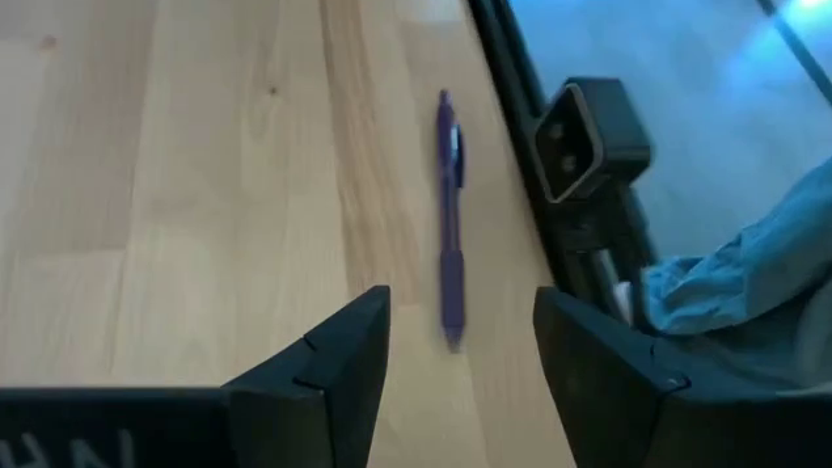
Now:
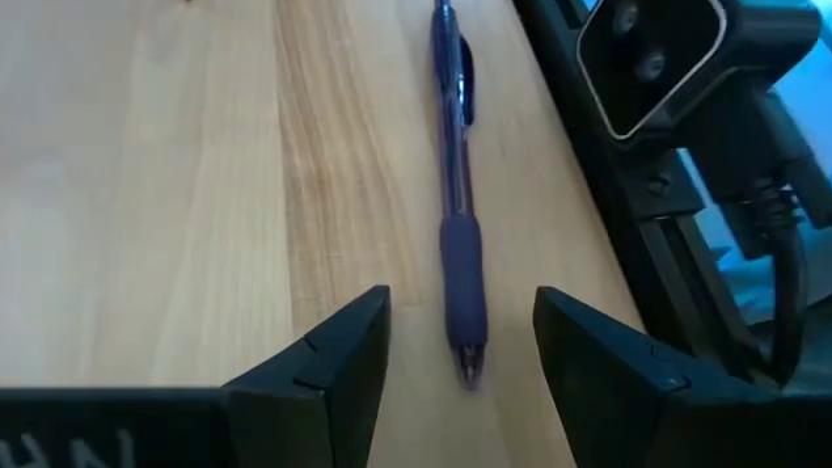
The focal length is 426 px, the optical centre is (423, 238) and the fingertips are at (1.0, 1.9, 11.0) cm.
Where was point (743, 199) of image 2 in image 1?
[615, 246]
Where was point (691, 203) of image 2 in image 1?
[597, 244]
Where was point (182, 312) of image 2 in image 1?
[283, 314]
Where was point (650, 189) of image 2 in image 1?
[573, 234]
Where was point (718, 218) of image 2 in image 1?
[607, 255]
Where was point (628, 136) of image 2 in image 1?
[557, 202]
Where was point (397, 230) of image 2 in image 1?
[412, 259]
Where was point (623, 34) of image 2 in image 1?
[555, 138]
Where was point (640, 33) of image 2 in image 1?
[563, 143]
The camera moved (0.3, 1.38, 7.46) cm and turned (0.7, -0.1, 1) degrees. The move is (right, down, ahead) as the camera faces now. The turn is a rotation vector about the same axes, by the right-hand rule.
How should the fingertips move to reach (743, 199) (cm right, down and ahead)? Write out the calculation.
Match in image 1: (615, 246)
Lens distortion: small
Corrected for the turn = (615, 246) rotated by (-0.7, 0.1, -1) degrees = (616, 248)
Disparity in x = 616 - 743 = -127 px
Pixels from centre = 616 - 423 = 193 px
Depth = (focal length * move right - pixels from centre * move ahead) / disparity = (426 * 0.3 - 193 * 7.46) / (-127) = (127.8 - 1439.78) / (-127) = -1311.98 / (-127) = 10.3 cm
Right of the camera ~ 7.9 cm
Down from the camera ~ -1.0 cm
Offset = (right, down, depth) - fingertips = (7.9, -1.0, 10.3) - (1.0, 1.9, 11.0) = (6.9, -2.9, -0.7) cm
Would the fingertips close on that exact spot? no
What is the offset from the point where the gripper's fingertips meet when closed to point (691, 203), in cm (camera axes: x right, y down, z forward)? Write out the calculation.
Match in image 1: (597, 244)
Lens distortion: small
Corrected for the turn = (597, 244) rotated by (-0.7, 0.1, -1) degrees = (598, 246)
Disparity in x = 598 - 691 = -93 px
Pixels from centre = 598 - 423 = 175 px
Depth = (focal length * move right - pixels from centre * move ahead) / disparity = (426 * 0.3 - 175 * 7.46) / (-93) = (127.8 - 1305.5) / (-93) = -1177.7 / (-93) = 12.7 cm
Right of the camera = (x - centre x) * depth / focal length = (691 - 423) * 12.7 / 426 = 8.0 cm
Down from the camera = (y - centre y) * depth / focal length = (203 - 238) * 12.7 / 426 = -1.0 cm
Offset = (right, down, depth) - fingertips = (8.0, -1.0, 12.7) - (1.0, 1.9, 11.0) = (7.0, -2.9, 1.7) cm
Would the fingertips close on that exact spot? no
